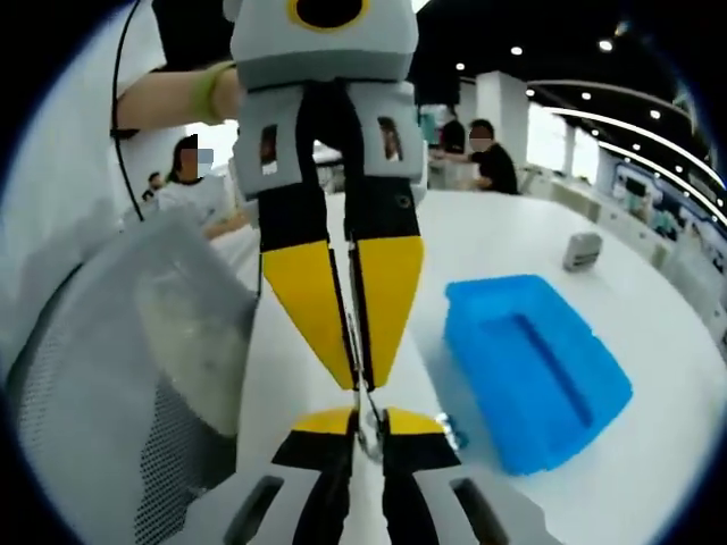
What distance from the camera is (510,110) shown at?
2.294 meters

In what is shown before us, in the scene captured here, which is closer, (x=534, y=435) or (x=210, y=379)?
(x=534, y=435)

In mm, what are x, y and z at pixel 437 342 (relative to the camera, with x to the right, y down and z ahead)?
(67, 50, 218)

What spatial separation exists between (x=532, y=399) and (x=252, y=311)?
30.8 centimetres

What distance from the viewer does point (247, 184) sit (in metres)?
0.068

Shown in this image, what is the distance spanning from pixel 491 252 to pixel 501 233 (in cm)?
11.7

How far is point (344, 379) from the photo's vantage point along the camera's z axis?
6.9 centimetres

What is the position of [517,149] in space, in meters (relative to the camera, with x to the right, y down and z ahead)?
(2.313, -2.167, 2.691)

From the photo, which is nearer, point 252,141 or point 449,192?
point 252,141

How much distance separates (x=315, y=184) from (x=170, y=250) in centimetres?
21.8

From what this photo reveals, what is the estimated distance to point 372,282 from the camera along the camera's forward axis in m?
0.068

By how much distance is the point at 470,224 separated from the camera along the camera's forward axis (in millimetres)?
474

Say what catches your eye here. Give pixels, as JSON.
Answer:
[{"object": "thin metal tweezers", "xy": [358, 340]}]

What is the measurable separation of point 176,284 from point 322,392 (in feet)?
0.590

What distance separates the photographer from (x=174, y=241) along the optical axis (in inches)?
7.48

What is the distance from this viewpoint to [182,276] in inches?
7.67

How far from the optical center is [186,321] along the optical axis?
18.9cm

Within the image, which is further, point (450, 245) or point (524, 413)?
point (450, 245)
